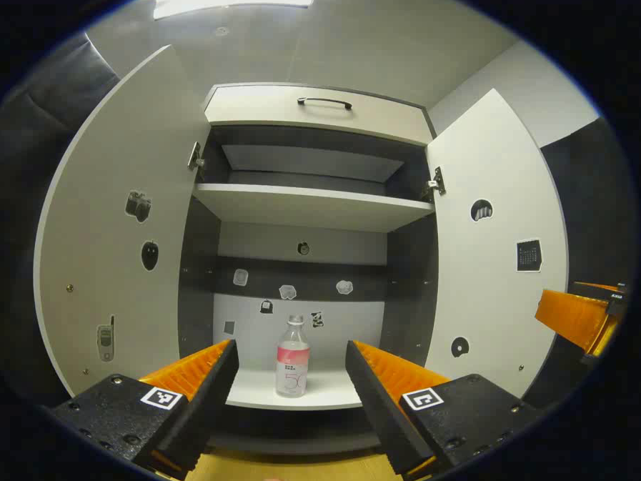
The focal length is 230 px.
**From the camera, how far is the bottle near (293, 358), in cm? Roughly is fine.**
approximately 35 centimetres

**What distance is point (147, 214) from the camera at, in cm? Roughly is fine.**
approximately 22 centimetres

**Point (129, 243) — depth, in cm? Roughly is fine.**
approximately 19 centimetres

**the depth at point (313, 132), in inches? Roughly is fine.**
approximately 16 inches

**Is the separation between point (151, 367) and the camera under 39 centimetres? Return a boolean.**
true

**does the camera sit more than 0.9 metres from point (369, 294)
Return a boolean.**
false

